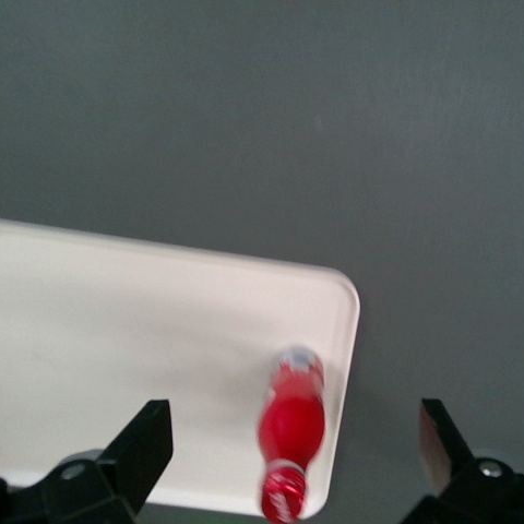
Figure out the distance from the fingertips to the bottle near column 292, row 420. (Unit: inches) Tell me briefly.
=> Looks like 5.7 in.
